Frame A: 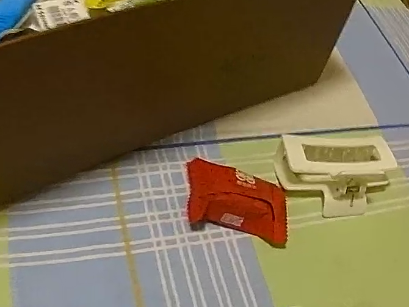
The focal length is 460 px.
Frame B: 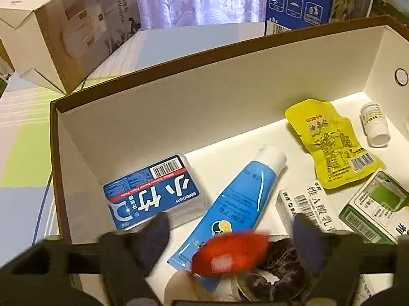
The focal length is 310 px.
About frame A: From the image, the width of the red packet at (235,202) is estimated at 0.034 m.
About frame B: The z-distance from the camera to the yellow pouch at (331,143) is 0.291 m.
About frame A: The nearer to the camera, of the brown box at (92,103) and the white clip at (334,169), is the brown box.
